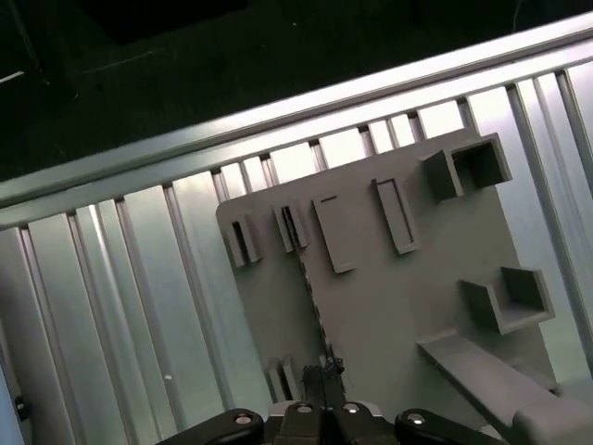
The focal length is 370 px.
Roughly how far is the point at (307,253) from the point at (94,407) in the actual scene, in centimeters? About 20 cm
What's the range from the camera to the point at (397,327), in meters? About 0.27 m
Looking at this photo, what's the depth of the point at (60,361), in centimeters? About 28 cm
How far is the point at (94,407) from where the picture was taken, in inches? About 11 in
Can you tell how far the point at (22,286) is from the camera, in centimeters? About 28 cm
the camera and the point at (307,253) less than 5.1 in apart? No
